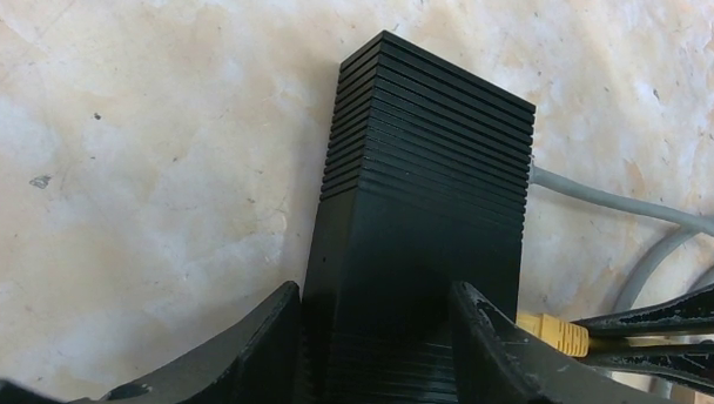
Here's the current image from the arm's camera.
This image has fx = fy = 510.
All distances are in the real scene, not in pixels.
dist point x=147, y=51 to point x=412, y=133	0.079 m
dist point x=45, y=220 to point x=429, y=348	0.106 m
dist point x=403, y=243 to point x=221, y=395	0.082 m
front-most of point x=397, y=20, point x=429, y=348	Point x=429, y=348
point x=403, y=243 z-depth	0.146 m
